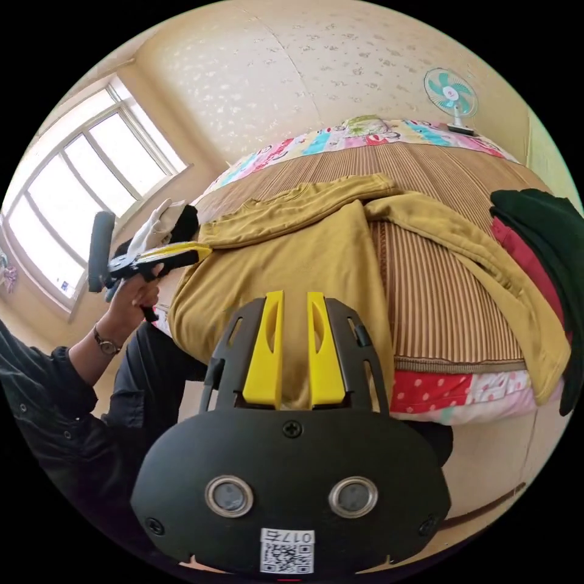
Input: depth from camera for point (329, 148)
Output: 696 millimeters
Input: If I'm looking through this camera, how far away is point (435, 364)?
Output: 152 millimeters
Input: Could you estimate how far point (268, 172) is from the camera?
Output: 759 millimeters
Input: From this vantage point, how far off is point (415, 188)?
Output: 315 millimeters
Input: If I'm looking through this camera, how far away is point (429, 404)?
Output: 142 millimeters
